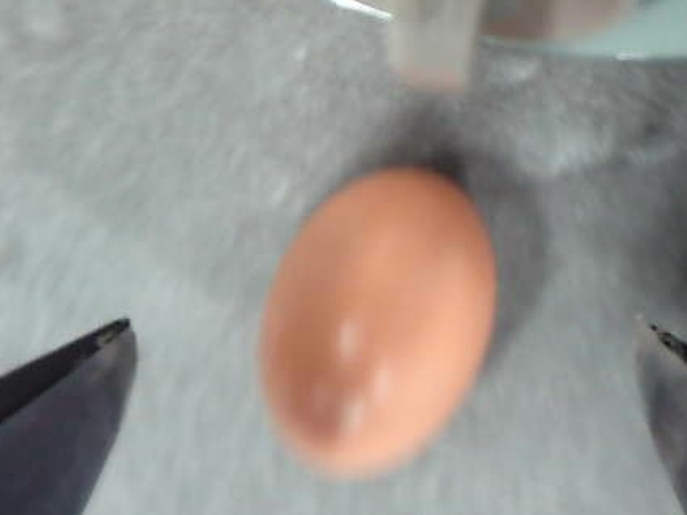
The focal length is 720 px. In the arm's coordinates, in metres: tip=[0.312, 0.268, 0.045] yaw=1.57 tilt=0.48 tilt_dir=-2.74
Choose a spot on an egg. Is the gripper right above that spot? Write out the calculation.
Egg: at (380, 321)
Where the gripper would land: (399, 340)
Gap right in the image ≈ -0.003 m
Gap up in the image ≈ 0.005 m
Image right, in the arm's axes = (cos(yaw), sin(yaw)) = (cos(1.57), sin(1.57)) = (0.001, 1.000)
Image up, in the arm's axes = (-sin(yaw), cos(yaw)) = (-1.000, 0.001)
Move = gap right * image right + gap up * image up = -0.003 * (0.001, 1.000) + 0.005 * (-1.000, 0.001) = (-0.005, -0.003) m
Target = tip + move = (0.312, 0.268) + (-0.005, -0.003) = (0.307, 0.265) m
Length of the move = sqrt((-0.005)^2 + (-0.003)^2) = 0.006 m
Lined up (within 0.02 m)? 0.006 < 0.02, so yes
